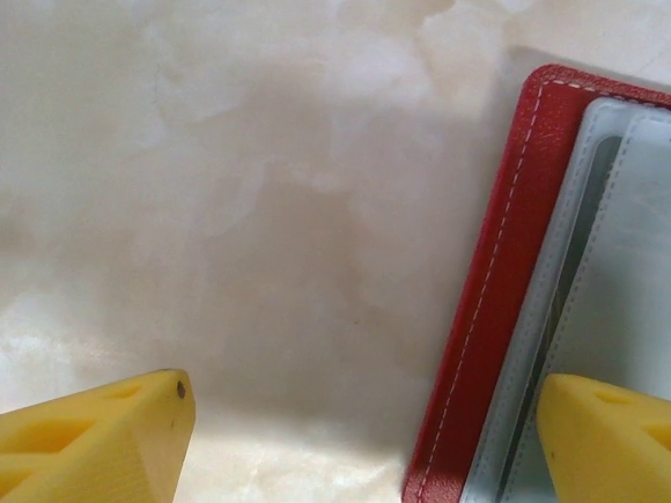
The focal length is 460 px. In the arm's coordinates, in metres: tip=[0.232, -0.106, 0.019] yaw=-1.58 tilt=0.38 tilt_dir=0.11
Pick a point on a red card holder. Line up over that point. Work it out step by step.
Red card holder: at (496, 295)
Going straight down, the gripper lands at: (368, 373)
Offset right in the image: about 0.027 m
Offset up in the image: about 0.020 m
Image right, in the arm's axes = (cos(yaw), sin(yaw)) = (cos(-1.58), sin(-1.58)) = (-0.009, -1.000)
Image up, in the arm's axes = (-sin(yaw), cos(yaw)) = (1.000, -0.009)
Move = offset right * image right + offset up * image up = 0.027 * (-0.009, -1.000) + 0.020 * (1.000, -0.009) = (0.020, -0.027) m
New position = tip + move = (0.232, -0.106) + (0.020, -0.027) = (0.252, -0.133) m
Distance to move = sqrt(0.020^2 + (-0.027)^2) = 0.034 m
Already lined up (within 0.02 m)? 0.034 >= 0.02, so no
